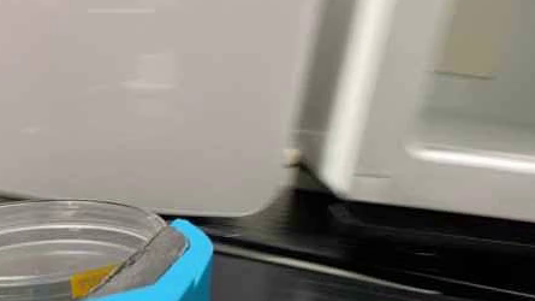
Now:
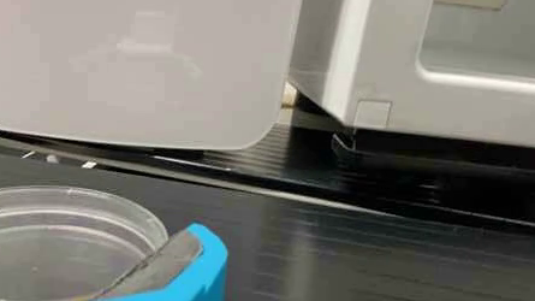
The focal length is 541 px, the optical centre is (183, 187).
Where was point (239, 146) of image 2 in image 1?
[243, 212]
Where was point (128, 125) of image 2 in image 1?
[137, 192]
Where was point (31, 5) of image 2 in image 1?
[50, 81]
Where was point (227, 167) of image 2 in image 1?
[231, 234]
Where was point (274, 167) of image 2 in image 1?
[276, 234]
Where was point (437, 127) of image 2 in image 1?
[430, 200]
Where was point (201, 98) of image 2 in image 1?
[207, 168]
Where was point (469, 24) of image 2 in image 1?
[462, 92]
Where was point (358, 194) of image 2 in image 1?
[357, 262]
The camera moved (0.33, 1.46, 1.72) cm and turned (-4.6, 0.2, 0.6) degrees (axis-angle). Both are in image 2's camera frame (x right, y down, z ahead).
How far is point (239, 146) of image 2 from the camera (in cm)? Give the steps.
Match in image 1: (243, 212)
Lens distortion: small
Without the rotation = (243, 212) rotated by (4.6, -0.2, -0.6) degrees = (241, 168)
Disparity in y = 168 - 146 = 22 px
Pixels from centre = 168 - 187 = -19 px
Depth = (focal length · move down - pixels from centre · move ahead) / disparity = (541 · 1.46 - (-19) · 1.72) / 22 = (789.86 - (-32.68)) / 22 = 822.54 / 22 = 37.4 cm
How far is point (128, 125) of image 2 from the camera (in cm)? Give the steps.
Match in image 1: (137, 192)
Lens distortion: small
Without the rotation = (137, 192) rotated by (4.6, -0.2, -0.6) degrees = (135, 149)
Disparity in y = 149 - 125 = 24 px
Pixels from centre = 149 - 187 = -38 px
Depth = (focal length · move down - pixels from centre · move ahead) / disparity = (541 · 1.46 - (-38) · 1.72) / 24 = (789.86 - (-65.36)) / 24 = 855.22 / 24 = 35.6 cm
